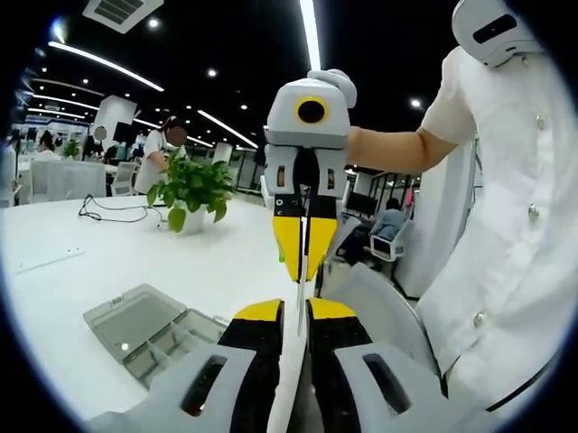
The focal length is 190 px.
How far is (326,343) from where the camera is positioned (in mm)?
65

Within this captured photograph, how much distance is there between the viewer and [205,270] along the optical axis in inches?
17.71

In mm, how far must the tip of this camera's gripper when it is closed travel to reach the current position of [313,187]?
99

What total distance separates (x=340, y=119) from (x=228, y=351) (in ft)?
0.594

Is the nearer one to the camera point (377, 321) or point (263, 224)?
point (377, 321)

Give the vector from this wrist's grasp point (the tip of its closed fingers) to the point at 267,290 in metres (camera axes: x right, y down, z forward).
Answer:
(-0.067, 0.129, 0.335)

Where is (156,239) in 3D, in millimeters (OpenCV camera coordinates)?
(-451, 79, 509)

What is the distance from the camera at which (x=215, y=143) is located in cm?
535.3

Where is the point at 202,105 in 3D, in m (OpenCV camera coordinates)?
(-2.343, -2.848, 3.935)

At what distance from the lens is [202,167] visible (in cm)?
61.9

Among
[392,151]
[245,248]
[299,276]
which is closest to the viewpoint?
[299,276]

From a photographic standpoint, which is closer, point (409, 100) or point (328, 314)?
point (328, 314)

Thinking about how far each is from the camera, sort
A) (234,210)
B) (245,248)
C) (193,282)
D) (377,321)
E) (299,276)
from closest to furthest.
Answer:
(299,276)
(377,321)
(193,282)
(245,248)
(234,210)

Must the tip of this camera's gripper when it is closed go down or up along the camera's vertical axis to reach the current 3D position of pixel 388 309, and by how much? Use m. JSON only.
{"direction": "down", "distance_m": 0.082}

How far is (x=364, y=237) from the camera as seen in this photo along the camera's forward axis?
8.140 ft

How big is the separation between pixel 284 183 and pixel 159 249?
1.667 ft

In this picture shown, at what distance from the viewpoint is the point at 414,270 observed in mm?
1830

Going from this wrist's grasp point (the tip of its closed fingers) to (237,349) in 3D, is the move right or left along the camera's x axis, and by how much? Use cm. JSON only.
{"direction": "left", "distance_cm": 2.5}

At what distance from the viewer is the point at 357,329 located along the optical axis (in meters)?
0.071

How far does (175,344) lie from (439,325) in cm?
33.4

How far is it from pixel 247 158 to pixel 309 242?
5.346 meters

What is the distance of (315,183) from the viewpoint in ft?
0.544

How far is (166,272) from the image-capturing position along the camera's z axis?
1.212 ft

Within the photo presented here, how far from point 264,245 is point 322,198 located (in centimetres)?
65.7

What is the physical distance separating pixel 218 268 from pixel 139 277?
225 millimetres

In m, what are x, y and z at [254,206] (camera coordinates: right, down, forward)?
(-0.365, -0.090, 1.762)

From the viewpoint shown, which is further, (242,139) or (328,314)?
(242,139)
